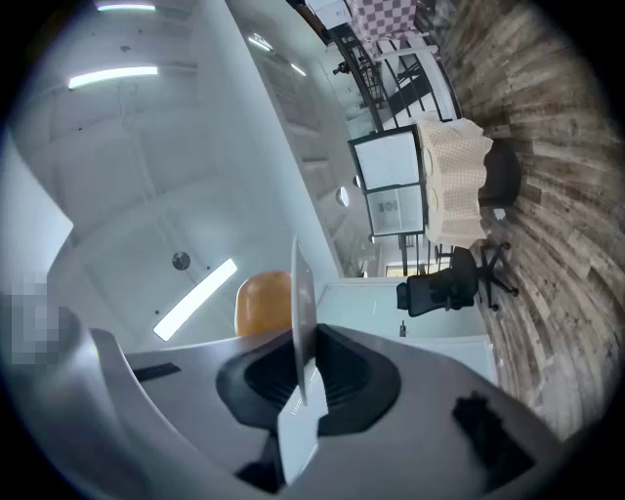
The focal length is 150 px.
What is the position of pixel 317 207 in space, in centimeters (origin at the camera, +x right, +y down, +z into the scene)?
(5.7, -67.9, 233.6)

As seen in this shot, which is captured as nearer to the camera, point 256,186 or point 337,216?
point 256,186

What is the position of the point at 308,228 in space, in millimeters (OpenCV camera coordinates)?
(-107, -368, 2511)

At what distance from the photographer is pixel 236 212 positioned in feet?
9.162

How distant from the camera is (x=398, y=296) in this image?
1628 mm

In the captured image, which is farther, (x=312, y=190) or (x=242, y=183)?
(x=242, y=183)

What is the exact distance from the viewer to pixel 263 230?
3.028 meters

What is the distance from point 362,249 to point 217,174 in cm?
565.5

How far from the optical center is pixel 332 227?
229.87 inches

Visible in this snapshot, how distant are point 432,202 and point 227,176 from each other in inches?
132.68

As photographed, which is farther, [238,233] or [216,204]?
[238,233]

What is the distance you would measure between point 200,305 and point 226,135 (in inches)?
113.79

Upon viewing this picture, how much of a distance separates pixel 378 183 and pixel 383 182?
36mm

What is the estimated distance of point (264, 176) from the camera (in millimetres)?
2315

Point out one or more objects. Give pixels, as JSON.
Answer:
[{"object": "plate", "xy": [301, 323]}, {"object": "bun", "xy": [265, 304]}]

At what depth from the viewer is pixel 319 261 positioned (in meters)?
2.819

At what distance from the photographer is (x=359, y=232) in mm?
6601

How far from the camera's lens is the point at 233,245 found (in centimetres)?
269.8
